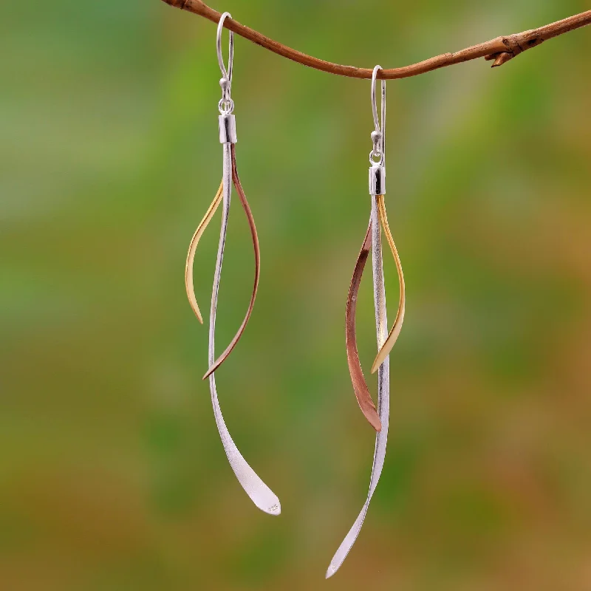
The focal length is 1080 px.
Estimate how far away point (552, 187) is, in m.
0.212
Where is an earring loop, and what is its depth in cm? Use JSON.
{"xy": [378, 125], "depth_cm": 17.5}
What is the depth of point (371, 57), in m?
0.214
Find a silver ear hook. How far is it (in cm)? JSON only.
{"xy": [225, 72], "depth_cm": 17.2}
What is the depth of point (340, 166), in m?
0.218
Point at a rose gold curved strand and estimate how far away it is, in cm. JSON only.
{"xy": [256, 266], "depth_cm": 18.3}
